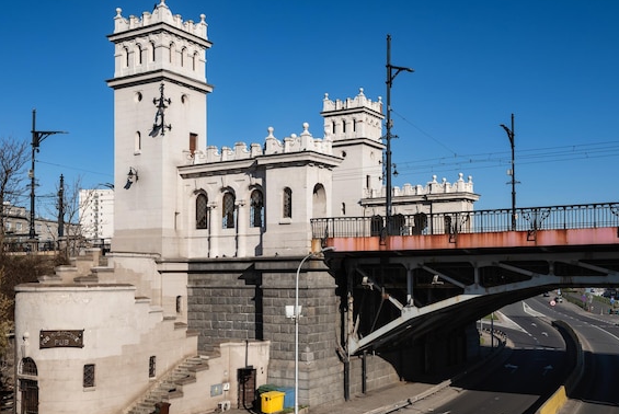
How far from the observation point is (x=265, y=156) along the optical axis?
3861 cm

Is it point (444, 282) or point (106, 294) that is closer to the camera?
point (106, 294)

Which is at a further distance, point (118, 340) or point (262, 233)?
point (262, 233)

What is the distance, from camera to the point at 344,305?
3920 cm

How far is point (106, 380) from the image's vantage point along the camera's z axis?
106 feet

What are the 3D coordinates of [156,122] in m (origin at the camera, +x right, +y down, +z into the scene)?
(-9.41, -5.21, 41.70)

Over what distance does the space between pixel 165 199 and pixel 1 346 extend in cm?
1282

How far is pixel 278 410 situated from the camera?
3468 cm

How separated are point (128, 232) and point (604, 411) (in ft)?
96.2

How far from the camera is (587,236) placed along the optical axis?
3046 centimetres

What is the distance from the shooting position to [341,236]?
38767mm

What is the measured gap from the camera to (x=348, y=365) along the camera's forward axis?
128ft

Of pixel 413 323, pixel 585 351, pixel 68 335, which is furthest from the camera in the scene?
pixel 585 351

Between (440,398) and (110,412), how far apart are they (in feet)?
63.4

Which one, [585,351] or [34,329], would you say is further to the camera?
[585,351]

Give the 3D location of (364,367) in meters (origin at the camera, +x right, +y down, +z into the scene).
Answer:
(3.27, 9.59, 40.73)

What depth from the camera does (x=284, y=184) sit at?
38.2 metres

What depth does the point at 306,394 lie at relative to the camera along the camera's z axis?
3582 centimetres

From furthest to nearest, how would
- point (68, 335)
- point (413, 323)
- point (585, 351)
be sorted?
point (585, 351) → point (413, 323) → point (68, 335)

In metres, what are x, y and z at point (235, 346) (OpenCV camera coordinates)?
(-3.96, 7.43, 36.16)

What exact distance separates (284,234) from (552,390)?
66.2 feet

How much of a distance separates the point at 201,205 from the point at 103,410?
14.8m

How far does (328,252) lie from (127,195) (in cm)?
1415
